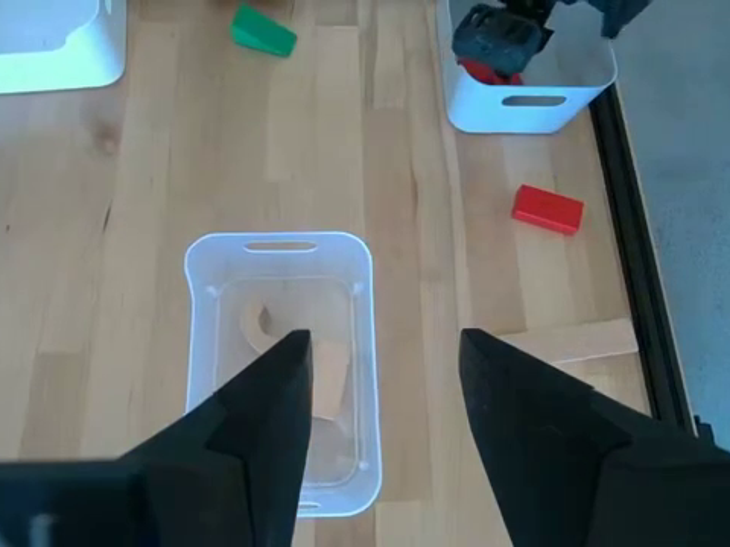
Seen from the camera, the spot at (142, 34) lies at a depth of 51 cm.
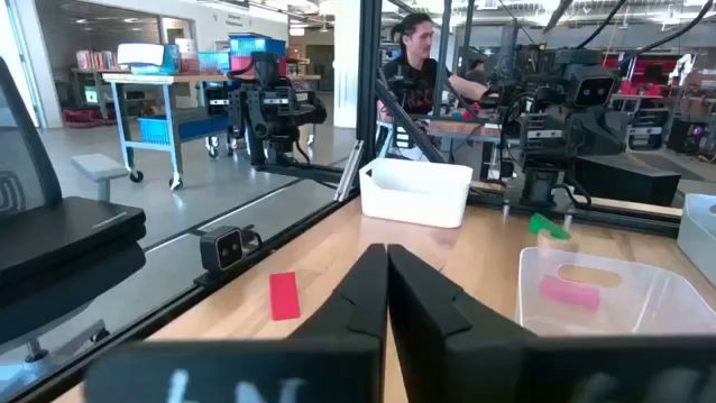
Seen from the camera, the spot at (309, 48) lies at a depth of 481 cm.
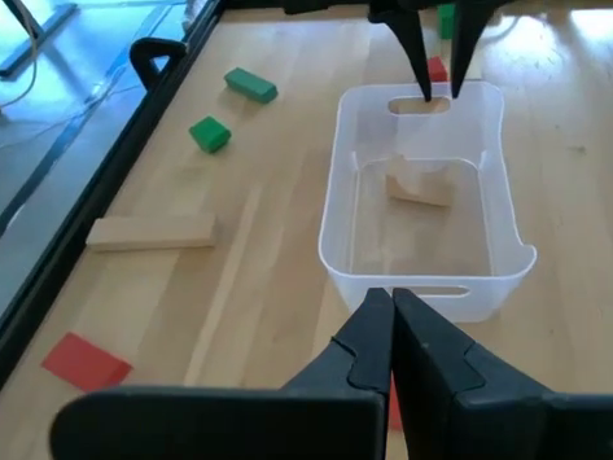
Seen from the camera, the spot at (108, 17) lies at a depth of 290 cm.
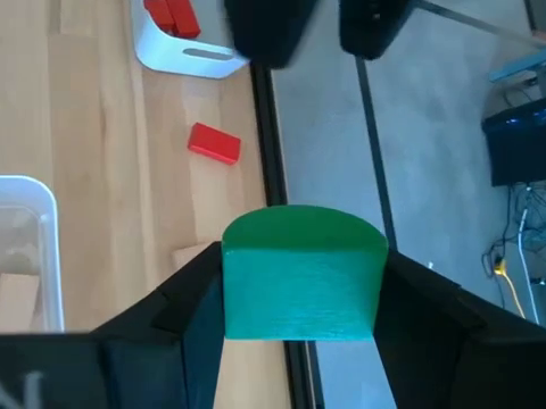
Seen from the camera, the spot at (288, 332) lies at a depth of 10 cm.
